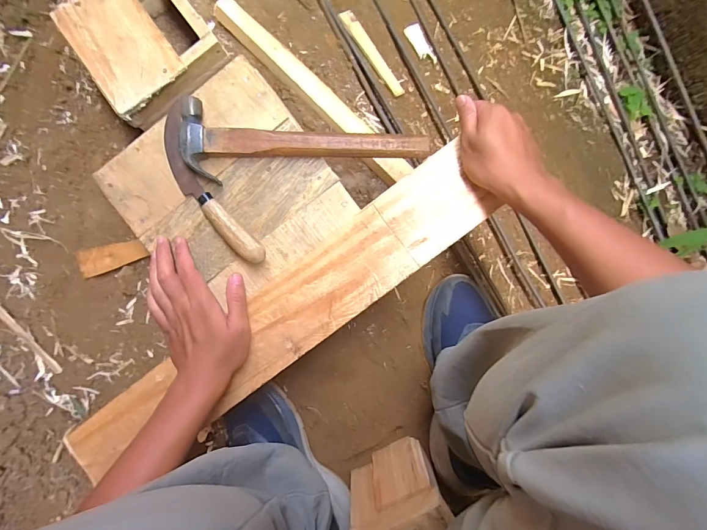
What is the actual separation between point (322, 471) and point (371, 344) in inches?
7.76

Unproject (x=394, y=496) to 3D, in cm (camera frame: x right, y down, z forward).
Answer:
(5.0, 28.2, 43.1)

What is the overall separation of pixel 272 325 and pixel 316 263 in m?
0.09

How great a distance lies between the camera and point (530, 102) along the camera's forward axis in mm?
605

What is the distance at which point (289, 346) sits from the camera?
0.43 metres

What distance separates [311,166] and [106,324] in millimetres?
450

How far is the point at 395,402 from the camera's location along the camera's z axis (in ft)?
1.72

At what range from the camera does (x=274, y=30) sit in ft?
1.68

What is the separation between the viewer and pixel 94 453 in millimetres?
445

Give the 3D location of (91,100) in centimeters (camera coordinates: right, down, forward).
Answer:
(-38.8, -24.4, 52.7)

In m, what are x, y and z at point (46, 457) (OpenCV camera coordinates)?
(-0.520, 0.326, 0.603)

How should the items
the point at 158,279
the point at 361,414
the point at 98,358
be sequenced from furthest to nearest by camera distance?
the point at 98,358 → the point at 361,414 → the point at 158,279

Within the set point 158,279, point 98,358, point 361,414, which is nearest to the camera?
point 158,279

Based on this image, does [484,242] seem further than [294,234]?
Yes

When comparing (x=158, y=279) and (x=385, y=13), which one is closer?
(x=158, y=279)

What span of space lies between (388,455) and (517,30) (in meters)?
0.72

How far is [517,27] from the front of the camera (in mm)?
608

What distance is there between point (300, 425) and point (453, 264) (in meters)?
0.34

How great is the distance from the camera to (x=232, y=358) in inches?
15.71

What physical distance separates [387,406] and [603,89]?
64.8cm

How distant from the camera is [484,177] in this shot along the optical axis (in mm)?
384

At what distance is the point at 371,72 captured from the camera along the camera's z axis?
562 mm
